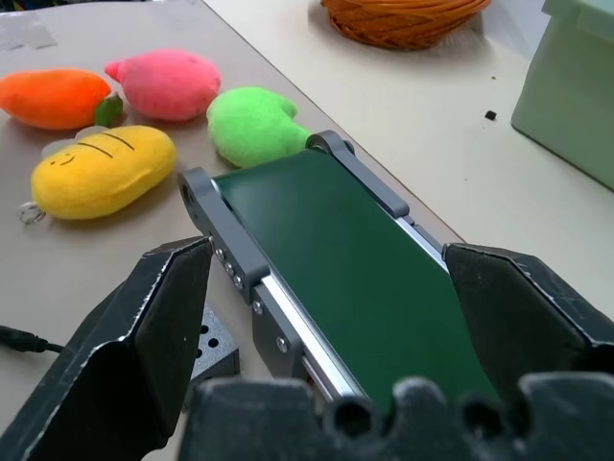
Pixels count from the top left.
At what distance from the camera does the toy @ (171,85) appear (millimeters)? Approximately 346 mm
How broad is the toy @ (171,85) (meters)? Approximately 0.090 m
